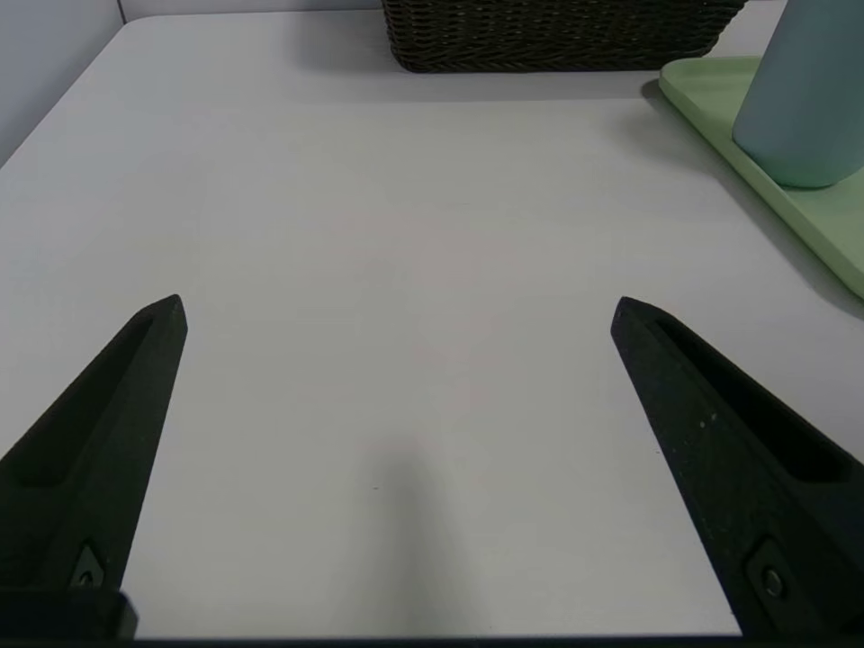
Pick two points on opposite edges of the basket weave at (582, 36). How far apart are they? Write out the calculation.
Actual size: about 23.2 cm
Endpoints: (390, 36), (717, 36)
Apparent size = 717 - 390 = 327 px
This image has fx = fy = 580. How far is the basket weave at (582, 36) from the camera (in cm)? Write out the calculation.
Depth = focal length * actual size / apparent size = 580 * 23.2 / 327 = 41.1 cm
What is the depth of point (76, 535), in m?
0.07
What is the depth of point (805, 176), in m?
0.30
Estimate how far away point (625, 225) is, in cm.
29.6
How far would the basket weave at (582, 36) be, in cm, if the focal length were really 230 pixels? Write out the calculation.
Depth = focal length * actual size / apparent size = 230 * 23.2 / 327 = 16.3 cm
